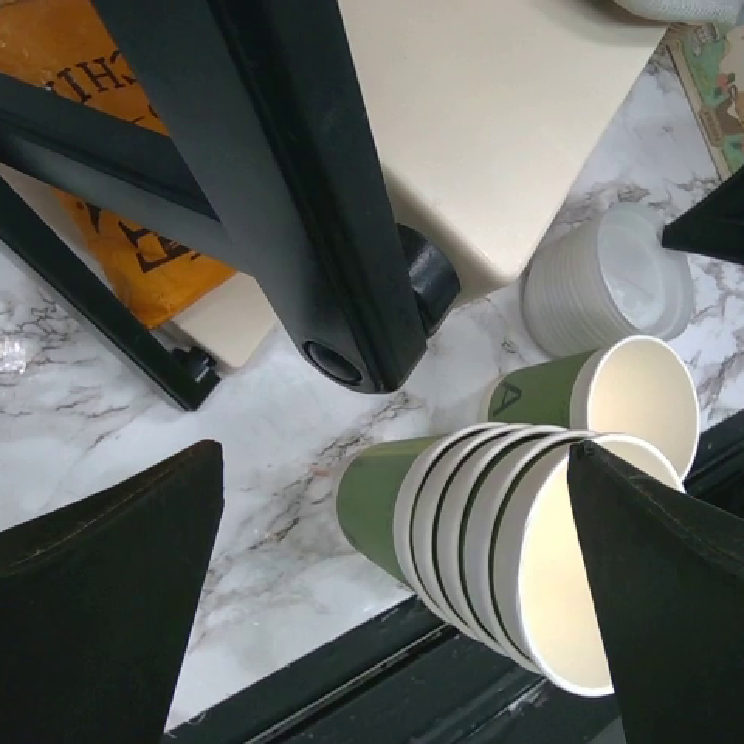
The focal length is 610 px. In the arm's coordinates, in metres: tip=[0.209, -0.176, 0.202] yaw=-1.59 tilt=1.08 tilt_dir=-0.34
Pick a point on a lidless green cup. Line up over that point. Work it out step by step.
Lidless green cup: pixel (366, 489)
Going straight down, the gripper lands at: (220, 453)
Error right in the image ≈ 0.058 m
Error up in the image ≈ -0.017 m
Image right, in the arm's axes = (cos(yaw), sin(yaw)) = (cos(-1.59), sin(-1.59)) = (-0.019, -1.000)
Image up, in the arm's axes = (-sin(yaw), cos(yaw)) = (1.000, -0.019)
Move = error right × image right + error up × image up = 0.058 × (-0.019, -1.000) + (-0.017) × (1.000, -0.019) = (-0.018, -0.058) m
Goal = tip + move = (0.209, -0.176) + (-0.018, -0.058) = (0.191, -0.234) m
Distance to move = √((-0.018)² + (-0.058)²) = 0.061 m
Lined up already (within 0.02 m)? 0.061 ≥ 0.02, so no
